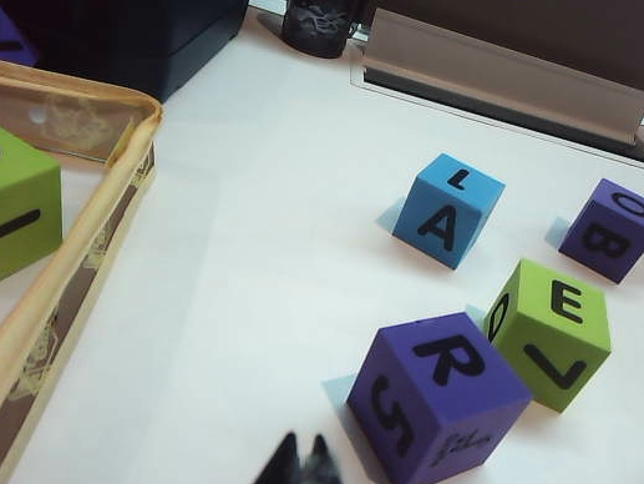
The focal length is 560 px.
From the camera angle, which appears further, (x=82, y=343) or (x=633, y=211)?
(x=633, y=211)

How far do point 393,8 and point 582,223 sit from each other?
0.385m

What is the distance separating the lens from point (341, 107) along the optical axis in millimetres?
542

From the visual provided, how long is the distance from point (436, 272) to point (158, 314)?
179 millimetres

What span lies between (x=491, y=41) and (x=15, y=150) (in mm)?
580

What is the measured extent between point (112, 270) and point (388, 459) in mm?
170

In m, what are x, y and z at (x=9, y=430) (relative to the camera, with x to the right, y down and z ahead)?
(-0.110, 0.067, 0.210)

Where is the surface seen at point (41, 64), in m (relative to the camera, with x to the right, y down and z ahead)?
(-0.188, -0.120, 0.394)

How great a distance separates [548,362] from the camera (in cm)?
28.7

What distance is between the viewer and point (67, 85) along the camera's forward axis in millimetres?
341

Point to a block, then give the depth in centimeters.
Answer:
(449, 211), 36.3 centimeters

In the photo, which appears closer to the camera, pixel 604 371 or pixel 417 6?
pixel 604 371

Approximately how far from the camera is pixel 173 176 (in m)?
0.384

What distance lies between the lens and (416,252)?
0.385 metres

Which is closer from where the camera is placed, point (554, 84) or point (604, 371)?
point (604, 371)

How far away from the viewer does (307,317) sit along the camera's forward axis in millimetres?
312

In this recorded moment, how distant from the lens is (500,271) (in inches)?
15.48

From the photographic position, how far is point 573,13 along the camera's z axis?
2.149ft
